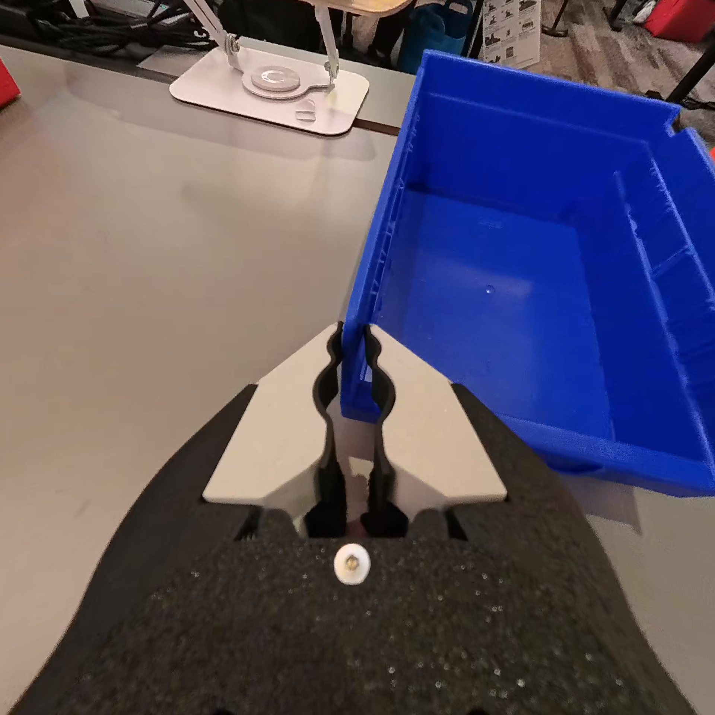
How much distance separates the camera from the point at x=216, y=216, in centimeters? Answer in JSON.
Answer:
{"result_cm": 28.0}
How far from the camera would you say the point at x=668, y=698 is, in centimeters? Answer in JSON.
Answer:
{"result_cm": 4.0}
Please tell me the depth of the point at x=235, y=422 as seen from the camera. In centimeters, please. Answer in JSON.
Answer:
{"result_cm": 8.2}
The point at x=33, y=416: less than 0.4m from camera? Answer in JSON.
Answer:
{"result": true}
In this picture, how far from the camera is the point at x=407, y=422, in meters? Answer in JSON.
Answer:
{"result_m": 0.081}
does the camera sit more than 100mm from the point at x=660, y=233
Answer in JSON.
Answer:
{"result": true}
